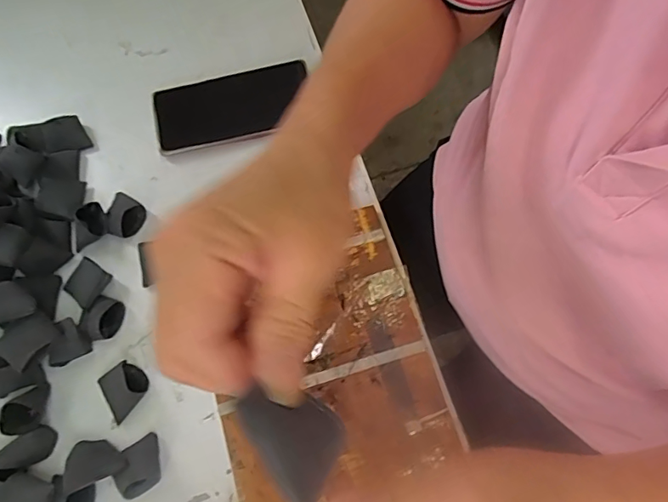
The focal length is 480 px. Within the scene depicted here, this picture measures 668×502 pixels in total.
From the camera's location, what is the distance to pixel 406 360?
1.323ft

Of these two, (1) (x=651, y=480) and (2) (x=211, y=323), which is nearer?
(2) (x=211, y=323)

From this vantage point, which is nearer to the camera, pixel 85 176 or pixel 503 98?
pixel 503 98

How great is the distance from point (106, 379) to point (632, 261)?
396 mm

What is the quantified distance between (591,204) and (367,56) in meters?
0.138

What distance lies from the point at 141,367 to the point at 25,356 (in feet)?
0.287

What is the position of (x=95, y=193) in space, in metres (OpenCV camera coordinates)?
(-0.234, -0.056, 0.473)

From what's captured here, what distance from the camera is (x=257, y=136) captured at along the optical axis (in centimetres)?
48.1

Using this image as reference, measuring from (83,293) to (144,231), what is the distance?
0.252 ft

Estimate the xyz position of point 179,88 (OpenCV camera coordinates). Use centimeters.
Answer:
(-16.0, -16.8, 50.0)

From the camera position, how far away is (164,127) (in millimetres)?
493

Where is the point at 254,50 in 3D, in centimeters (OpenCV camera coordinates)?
(-9.1, -22.8, 55.1)

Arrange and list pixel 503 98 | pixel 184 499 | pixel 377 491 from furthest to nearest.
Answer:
pixel 184 499 > pixel 503 98 > pixel 377 491

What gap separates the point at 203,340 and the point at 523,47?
0.681 feet

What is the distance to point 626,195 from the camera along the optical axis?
0.231m

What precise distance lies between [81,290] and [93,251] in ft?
0.132

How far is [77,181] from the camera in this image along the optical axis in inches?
18.25

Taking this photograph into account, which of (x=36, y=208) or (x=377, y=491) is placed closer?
(x=377, y=491)

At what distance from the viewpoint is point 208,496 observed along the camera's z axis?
385 millimetres

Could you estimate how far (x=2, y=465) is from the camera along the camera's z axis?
1.232 ft

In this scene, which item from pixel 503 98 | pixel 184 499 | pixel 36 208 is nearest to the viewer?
pixel 503 98

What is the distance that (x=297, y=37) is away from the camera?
21.79 inches

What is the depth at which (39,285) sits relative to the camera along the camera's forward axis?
42.8 cm
